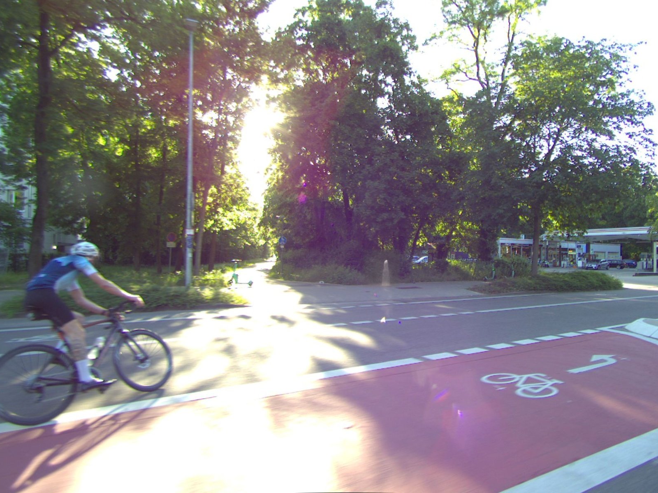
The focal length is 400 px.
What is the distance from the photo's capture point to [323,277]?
2258 centimetres

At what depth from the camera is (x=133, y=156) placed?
27674mm

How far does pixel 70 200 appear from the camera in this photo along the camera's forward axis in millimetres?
27200

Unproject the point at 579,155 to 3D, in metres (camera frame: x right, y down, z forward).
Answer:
(9.99, -3.50, 15.72)

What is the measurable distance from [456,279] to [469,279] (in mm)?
769

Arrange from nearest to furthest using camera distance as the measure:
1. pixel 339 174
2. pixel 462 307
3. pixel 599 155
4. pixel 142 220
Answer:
pixel 462 307, pixel 599 155, pixel 339 174, pixel 142 220

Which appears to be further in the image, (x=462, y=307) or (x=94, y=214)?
(x=94, y=214)

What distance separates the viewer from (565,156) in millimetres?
15831

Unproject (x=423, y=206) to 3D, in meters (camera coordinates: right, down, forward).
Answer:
(5.19, -2.10, 21.98)

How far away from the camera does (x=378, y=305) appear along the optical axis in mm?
11960

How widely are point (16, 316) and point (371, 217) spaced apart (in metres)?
20.6

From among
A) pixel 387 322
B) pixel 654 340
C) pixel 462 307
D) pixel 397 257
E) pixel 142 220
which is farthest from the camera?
pixel 142 220

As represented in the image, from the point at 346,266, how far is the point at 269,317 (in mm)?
12565

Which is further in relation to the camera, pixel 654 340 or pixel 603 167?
pixel 603 167

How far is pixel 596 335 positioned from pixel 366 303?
6484 mm

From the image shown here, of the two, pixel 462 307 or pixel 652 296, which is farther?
pixel 652 296

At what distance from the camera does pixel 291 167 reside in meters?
37.4

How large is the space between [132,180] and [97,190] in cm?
488

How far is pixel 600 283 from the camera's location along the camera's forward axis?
788 inches

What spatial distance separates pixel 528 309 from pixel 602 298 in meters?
4.93

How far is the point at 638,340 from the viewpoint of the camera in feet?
22.2

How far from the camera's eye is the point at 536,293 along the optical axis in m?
15.6

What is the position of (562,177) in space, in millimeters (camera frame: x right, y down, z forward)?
(9552, -2723, 16120)
